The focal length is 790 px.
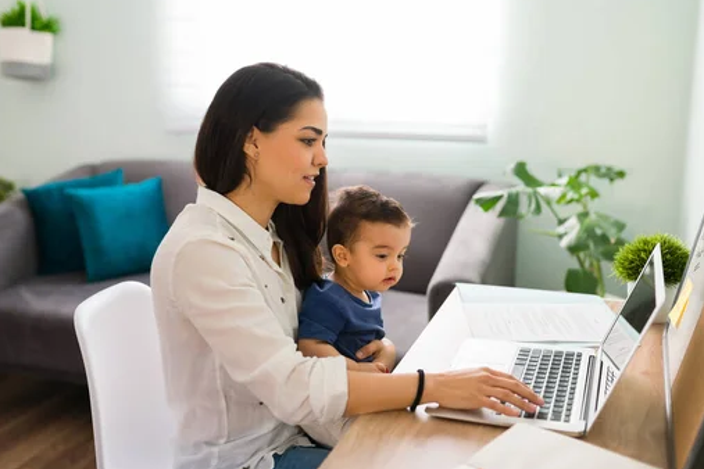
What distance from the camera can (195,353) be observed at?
127cm

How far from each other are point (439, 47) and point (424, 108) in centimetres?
24

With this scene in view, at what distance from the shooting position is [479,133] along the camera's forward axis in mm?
3103

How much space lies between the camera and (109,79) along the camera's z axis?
3.61 metres

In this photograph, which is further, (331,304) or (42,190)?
(42,190)

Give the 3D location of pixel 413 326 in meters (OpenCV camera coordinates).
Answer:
(0.19, 0.29, 2.51)

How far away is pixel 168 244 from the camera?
4.01 ft

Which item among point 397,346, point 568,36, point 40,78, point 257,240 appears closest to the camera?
point 257,240

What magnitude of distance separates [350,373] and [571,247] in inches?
58.7

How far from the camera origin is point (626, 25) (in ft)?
9.32

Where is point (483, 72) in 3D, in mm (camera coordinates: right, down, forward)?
(504, -618, 3049)

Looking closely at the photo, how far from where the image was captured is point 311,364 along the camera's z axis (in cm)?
117

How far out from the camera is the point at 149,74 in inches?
140

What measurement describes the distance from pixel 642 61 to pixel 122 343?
2190 millimetres

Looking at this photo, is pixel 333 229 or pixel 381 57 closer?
pixel 333 229

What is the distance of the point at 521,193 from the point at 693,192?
0.69m

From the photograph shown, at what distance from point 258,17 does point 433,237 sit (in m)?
1.20

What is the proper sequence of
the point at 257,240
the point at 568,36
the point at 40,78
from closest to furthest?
the point at 257,240 → the point at 568,36 → the point at 40,78

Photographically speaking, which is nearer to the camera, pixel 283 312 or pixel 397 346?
pixel 283 312

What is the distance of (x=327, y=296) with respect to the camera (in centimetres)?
143

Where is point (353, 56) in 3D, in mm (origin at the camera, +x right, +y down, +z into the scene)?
(5, -720, 3214)

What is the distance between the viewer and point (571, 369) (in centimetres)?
128

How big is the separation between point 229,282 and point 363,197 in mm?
409
